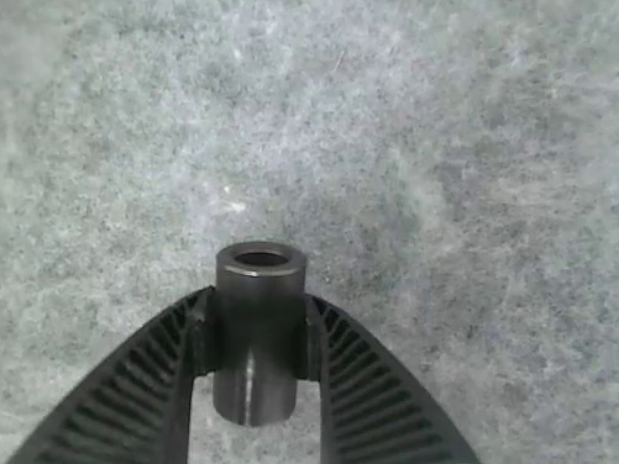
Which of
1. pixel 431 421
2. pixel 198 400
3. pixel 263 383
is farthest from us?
pixel 198 400

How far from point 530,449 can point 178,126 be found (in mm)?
121

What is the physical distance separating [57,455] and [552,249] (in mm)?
120

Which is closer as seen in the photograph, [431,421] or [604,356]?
[431,421]

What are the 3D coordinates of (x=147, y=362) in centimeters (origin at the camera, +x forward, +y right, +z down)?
(10.1, -2.9, 2.4)

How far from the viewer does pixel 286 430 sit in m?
0.141

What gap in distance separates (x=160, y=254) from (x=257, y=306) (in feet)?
0.135

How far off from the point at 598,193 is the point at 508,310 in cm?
3.8

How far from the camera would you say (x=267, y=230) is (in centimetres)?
14.4

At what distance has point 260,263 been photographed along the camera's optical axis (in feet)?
0.412

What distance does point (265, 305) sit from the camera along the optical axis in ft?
0.375

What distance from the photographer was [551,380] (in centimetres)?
14.3

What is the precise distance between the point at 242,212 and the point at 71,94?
0.179ft

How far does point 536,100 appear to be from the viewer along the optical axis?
14.5 cm

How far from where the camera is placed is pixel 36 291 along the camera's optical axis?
141 millimetres

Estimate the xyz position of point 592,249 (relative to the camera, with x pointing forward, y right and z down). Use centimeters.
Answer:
(14.4, 7.2, 0.4)

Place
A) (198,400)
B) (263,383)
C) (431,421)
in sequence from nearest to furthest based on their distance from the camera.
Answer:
(431,421), (263,383), (198,400)

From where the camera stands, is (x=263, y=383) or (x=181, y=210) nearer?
(x=263, y=383)

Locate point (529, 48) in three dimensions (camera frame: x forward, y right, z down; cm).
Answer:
(14.6, 5.7, -4.8)

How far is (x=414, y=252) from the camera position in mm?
143

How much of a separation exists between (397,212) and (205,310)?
56mm

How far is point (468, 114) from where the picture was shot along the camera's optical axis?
0.145m
